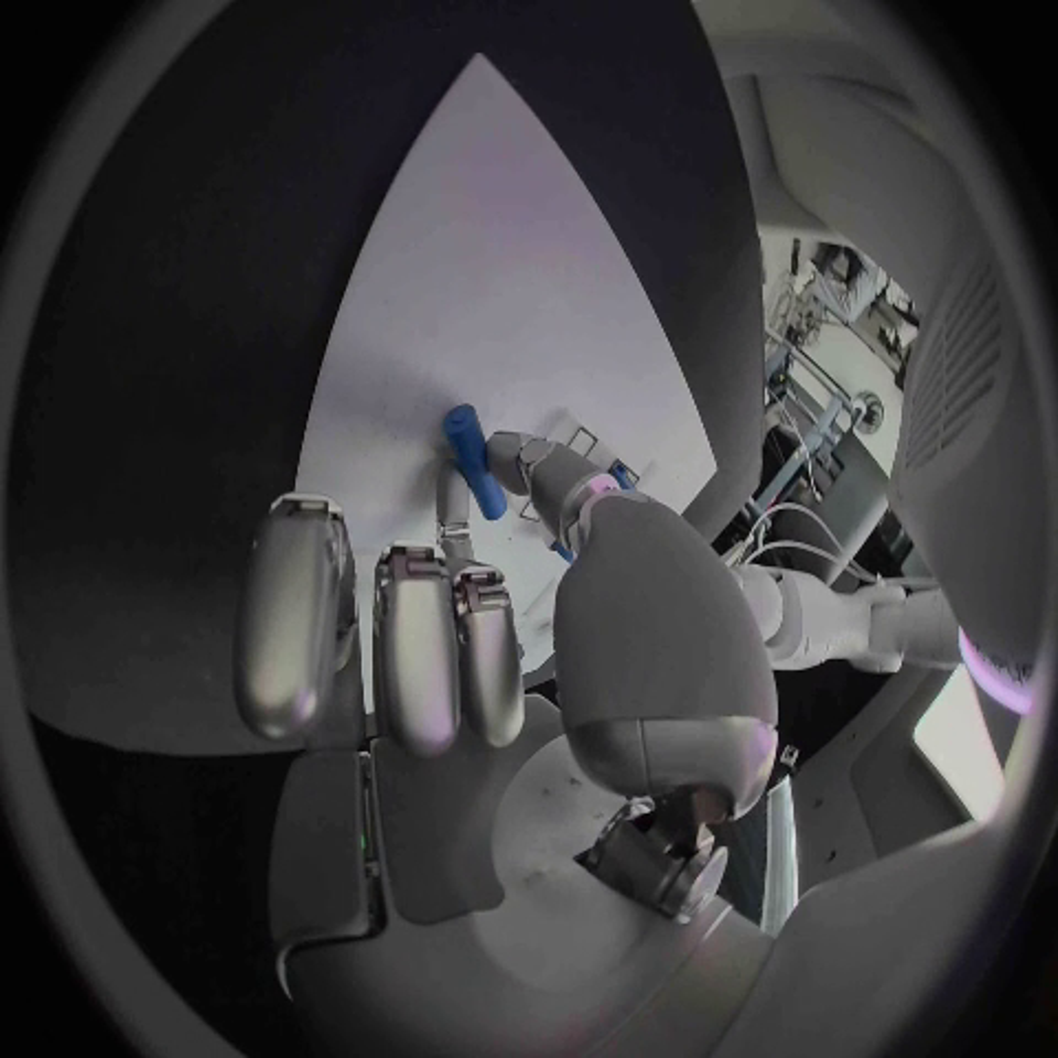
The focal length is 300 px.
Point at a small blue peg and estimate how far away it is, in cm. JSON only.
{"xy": [470, 457], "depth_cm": 12.8}
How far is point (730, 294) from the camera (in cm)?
15.3
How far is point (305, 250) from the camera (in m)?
0.061
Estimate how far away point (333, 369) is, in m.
0.087
